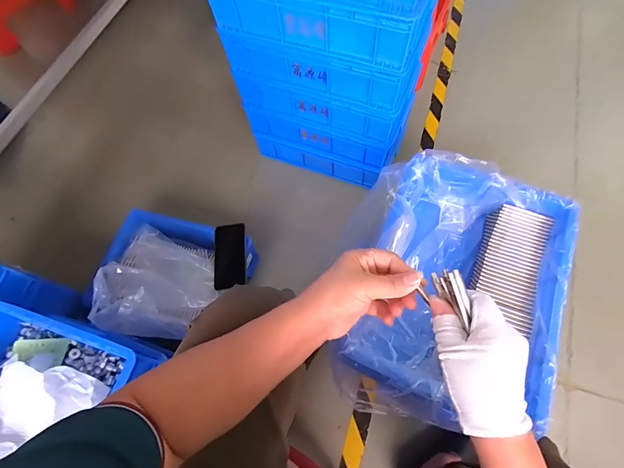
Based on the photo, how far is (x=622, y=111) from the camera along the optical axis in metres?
1.48

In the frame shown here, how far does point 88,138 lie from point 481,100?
1331 millimetres

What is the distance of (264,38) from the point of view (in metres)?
0.67

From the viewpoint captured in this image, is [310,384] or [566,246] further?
[310,384]

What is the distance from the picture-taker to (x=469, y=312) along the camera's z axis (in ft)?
0.98

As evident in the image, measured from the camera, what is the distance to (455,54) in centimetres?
116.2

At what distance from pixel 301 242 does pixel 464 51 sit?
86.5cm

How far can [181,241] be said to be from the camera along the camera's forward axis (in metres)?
0.90

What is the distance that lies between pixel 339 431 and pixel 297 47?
81.1 cm

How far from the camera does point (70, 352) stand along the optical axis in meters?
0.58

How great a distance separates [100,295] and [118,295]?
0.096 ft

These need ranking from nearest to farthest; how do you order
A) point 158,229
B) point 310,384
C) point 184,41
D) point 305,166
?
point 310,384 < point 158,229 < point 305,166 < point 184,41

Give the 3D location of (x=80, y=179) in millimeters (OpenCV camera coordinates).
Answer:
(-797, -189, 1152)

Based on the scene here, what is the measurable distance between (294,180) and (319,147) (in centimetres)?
14.3

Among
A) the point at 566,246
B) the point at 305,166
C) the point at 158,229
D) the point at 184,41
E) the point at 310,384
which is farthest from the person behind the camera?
the point at 184,41

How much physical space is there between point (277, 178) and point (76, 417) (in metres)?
0.79

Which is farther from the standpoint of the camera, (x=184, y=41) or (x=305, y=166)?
(x=184, y=41)

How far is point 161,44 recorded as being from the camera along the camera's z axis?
4.477ft

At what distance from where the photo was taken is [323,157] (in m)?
0.95

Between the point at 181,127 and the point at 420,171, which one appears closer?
the point at 420,171

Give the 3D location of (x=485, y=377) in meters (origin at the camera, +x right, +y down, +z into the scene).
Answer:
(0.142, 0.117, 0.274)

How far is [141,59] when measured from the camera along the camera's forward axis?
52.03 inches

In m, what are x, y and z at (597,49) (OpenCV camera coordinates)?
(1.317, -0.849, 1.544)
